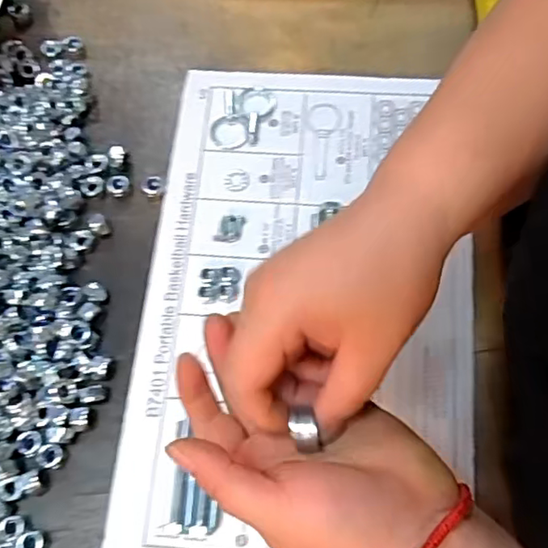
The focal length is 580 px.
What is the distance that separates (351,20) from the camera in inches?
20.83

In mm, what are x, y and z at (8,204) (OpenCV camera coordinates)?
(-189, -48, 420)

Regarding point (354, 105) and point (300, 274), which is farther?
point (354, 105)

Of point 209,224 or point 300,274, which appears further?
point 209,224

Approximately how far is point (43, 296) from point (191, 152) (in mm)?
160

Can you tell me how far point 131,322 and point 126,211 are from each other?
8.9cm

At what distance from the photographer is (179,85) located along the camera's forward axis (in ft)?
1.65

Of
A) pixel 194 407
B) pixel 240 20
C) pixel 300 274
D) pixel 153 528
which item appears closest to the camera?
pixel 300 274

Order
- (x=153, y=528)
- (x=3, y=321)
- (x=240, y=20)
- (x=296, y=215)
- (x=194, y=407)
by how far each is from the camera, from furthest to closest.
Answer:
1. (x=240, y=20)
2. (x=296, y=215)
3. (x=3, y=321)
4. (x=153, y=528)
5. (x=194, y=407)

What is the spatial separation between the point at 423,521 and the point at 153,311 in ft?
0.80

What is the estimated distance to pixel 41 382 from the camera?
37.2 cm

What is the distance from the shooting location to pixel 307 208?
439 mm

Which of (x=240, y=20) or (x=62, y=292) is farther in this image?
(x=240, y=20)

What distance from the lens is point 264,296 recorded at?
0.821 feet

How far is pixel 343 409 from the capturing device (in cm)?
25.9

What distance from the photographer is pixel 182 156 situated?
0.47 meters

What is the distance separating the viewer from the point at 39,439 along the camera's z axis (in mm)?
364

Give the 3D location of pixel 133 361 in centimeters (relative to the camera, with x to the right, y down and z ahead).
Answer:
(-9.7, 6.2, 39.8)

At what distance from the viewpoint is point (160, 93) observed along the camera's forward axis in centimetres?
50.2

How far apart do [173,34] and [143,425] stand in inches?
13.36

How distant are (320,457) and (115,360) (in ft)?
0.61

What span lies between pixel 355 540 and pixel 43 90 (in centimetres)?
41.3

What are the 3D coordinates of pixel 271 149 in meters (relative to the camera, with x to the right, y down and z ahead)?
(-0.002, -0.093, 0.465)
